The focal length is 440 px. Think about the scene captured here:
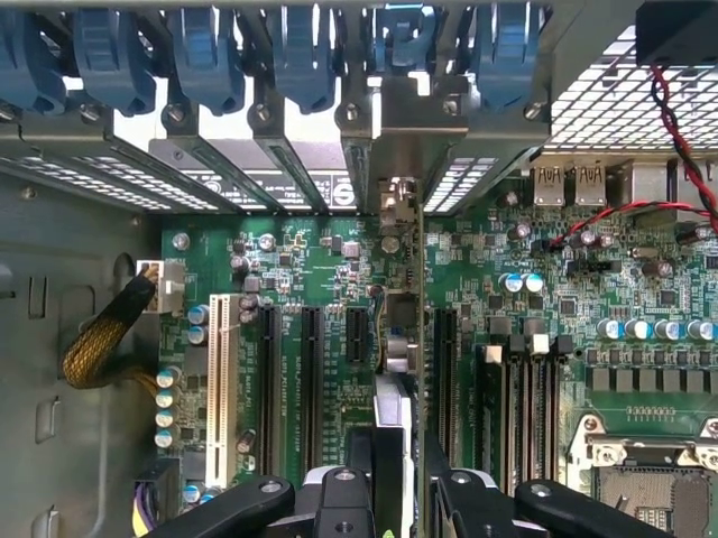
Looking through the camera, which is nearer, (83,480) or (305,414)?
(83,480)

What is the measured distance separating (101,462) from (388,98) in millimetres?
182

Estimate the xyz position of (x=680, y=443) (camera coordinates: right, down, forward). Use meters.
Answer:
(0.146, 0.077, 0.198)

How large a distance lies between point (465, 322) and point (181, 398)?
0.455 feet

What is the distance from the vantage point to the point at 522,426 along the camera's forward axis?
0.656ft

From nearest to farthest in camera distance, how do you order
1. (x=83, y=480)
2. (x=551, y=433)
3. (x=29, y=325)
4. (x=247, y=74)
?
(x=247, y=74) < (x=29, y=325) < (x=83, y=480) < (x=551, y=433)

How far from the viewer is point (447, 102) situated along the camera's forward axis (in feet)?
0.320

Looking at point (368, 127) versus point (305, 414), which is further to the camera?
point (305, 414)

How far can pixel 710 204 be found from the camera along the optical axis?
9.6 cm

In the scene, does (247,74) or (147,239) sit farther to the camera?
(147,239)

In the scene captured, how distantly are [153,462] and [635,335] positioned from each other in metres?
0.230

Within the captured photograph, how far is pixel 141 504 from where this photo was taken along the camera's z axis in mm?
179

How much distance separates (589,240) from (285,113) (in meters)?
0.154

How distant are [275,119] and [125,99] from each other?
32mm

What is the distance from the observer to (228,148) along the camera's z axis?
0.116m

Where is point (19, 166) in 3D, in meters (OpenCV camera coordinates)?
(-0.095, -0.030, 0.123)

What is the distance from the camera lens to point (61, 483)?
0.157 meters

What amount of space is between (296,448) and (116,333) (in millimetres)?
101

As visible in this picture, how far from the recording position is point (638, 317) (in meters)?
0.203

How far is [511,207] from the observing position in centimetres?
20.7

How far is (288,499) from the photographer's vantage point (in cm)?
10.0

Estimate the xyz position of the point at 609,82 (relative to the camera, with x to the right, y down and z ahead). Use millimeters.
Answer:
(66, -51, 115)

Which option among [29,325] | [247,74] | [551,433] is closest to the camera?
[247,74]
